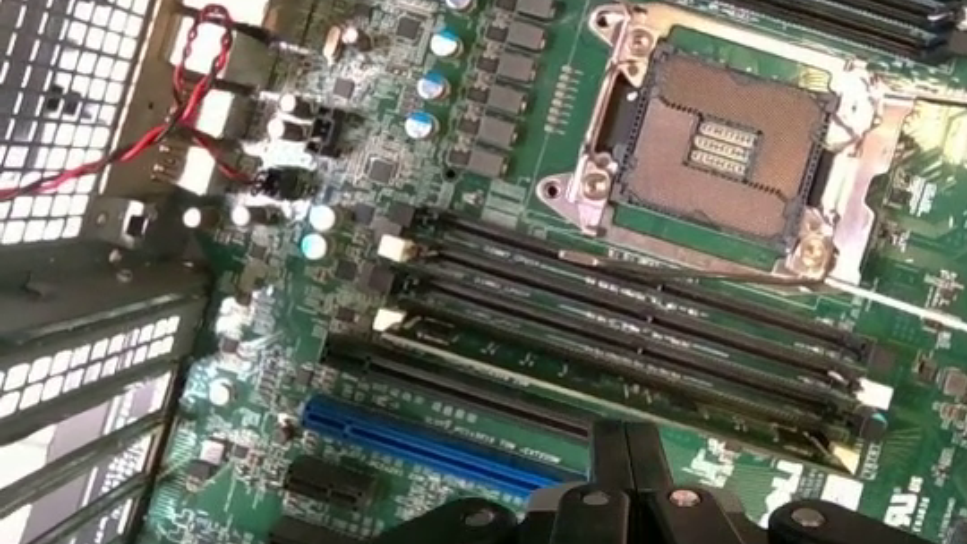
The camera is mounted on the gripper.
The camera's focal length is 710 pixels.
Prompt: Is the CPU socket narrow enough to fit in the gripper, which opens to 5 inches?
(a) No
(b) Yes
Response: b

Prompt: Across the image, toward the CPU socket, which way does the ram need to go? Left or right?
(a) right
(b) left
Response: a

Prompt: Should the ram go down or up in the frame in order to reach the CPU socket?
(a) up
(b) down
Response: a

